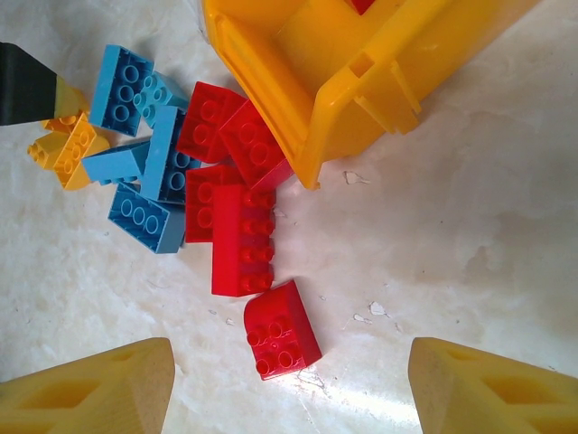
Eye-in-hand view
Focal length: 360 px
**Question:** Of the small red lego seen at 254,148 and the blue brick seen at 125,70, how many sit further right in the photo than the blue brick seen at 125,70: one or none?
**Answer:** one

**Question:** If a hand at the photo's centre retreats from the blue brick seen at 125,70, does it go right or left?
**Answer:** right

